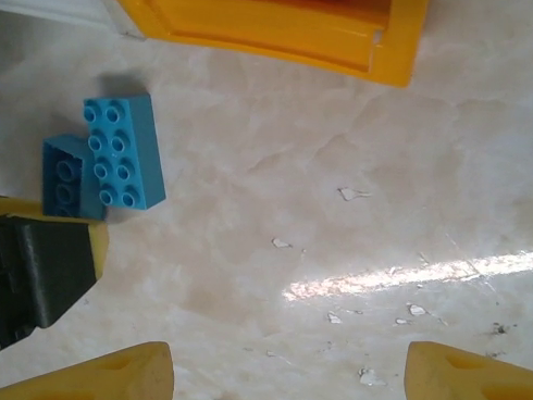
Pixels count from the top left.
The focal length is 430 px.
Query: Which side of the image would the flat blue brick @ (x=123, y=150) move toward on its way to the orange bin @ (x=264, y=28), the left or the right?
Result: right
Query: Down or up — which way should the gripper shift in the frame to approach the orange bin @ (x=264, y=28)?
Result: up
